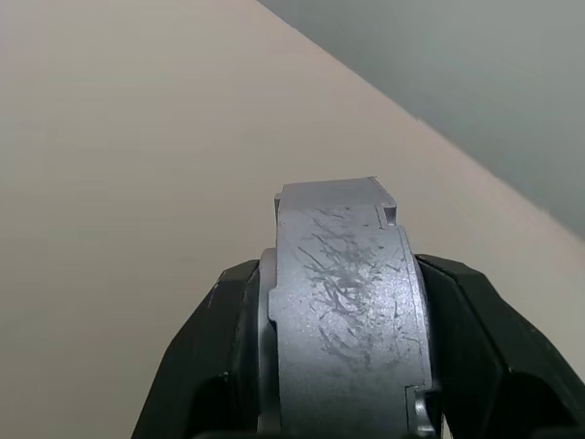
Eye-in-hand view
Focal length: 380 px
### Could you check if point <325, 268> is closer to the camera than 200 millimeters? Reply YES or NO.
YES

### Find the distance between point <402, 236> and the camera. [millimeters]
88 millimeters

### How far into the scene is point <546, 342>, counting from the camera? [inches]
2.5 inches

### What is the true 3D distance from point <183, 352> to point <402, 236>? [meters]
0.053 meters

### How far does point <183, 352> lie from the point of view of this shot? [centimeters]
6.4 centimeters

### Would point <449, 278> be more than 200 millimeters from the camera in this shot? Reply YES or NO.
NO

